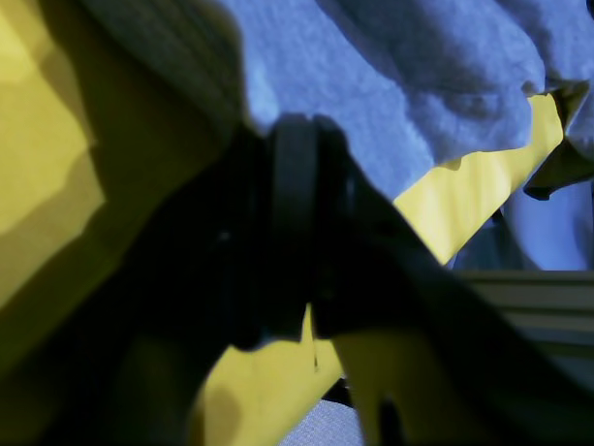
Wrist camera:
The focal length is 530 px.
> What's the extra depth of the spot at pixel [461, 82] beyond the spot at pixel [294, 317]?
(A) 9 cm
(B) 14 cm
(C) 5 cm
A
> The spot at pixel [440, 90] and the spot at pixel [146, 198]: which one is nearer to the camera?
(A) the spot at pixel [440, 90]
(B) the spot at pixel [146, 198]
B
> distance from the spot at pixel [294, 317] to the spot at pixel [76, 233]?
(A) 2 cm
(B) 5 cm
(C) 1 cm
B
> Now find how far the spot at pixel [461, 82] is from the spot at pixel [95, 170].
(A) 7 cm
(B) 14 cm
B
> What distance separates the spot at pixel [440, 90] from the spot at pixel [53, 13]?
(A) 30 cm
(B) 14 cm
B
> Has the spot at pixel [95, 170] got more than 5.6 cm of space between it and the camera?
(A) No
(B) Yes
B
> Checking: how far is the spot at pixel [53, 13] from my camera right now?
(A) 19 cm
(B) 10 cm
B
